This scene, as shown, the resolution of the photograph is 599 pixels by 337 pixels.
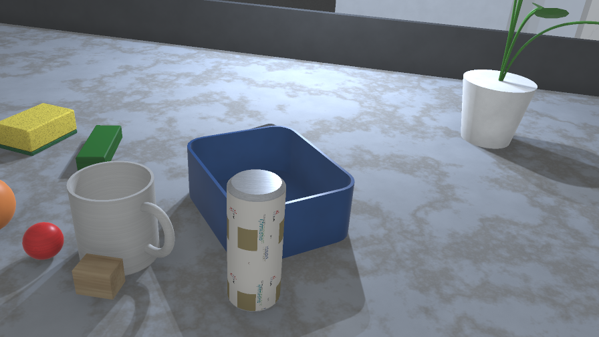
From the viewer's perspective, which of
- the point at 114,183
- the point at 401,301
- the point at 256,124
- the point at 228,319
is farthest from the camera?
the point at 256,124

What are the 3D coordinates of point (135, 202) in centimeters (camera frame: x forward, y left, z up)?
(50.2, 16.2, -3.3)

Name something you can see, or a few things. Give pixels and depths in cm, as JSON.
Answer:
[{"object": "ball", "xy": [43, 241], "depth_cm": 52.5}, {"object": "block", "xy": [99, 146], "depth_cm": 74.0}, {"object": "bin", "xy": [283, 160], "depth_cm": 74.0}, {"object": "mug", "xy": [120, 217], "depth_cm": 49.9}]

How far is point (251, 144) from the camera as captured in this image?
28.01 inches

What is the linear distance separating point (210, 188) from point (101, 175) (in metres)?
0.119

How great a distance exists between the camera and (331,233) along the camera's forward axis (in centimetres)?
59.4

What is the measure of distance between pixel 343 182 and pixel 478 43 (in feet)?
2.363

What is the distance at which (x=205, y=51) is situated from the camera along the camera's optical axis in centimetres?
128.3

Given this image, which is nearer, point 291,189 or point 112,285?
point 112,285

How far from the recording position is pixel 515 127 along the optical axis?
85.8 cm

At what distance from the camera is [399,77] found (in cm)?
119.6

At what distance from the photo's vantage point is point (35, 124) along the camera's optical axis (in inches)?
29.53

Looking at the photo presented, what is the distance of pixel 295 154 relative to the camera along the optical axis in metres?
0.715

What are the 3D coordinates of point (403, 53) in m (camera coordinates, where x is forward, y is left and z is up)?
(1.209, -0.247, 0.274)

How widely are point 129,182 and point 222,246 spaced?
0.127 metres

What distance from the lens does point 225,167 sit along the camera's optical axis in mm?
707

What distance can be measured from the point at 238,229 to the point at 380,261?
0.661 ft
